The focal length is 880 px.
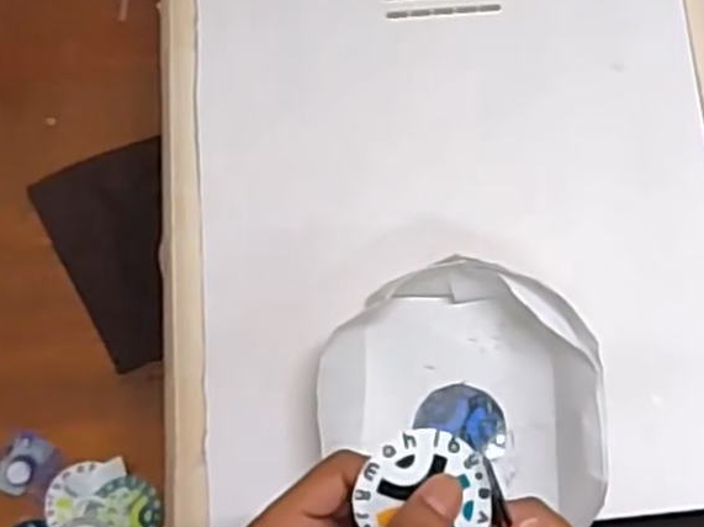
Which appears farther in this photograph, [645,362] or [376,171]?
[376,171]

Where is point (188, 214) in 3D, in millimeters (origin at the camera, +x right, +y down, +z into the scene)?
(-106, -33, 606)

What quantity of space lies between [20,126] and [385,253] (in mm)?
394

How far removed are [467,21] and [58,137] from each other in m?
0.390

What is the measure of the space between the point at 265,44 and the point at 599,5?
24.1 cm

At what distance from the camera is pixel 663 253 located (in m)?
0.563

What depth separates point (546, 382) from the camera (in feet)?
1.774

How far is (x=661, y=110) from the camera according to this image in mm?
592

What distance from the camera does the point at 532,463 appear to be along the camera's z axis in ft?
1.756

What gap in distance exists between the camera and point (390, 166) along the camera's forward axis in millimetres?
608

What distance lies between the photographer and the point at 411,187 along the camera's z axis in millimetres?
603

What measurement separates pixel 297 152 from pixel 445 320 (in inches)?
6.15

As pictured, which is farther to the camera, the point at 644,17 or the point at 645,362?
the point at 644,17

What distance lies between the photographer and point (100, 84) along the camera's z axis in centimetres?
84.2

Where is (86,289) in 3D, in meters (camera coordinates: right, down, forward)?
(-0.217, 0.022, 0.771)

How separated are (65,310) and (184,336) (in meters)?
0.224

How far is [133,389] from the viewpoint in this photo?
743mm

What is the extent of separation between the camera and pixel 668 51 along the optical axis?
603 mm

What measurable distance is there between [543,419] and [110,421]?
0.365 metres

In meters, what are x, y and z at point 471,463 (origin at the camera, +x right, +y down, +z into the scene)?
(0.050, 0.082, 0.362)
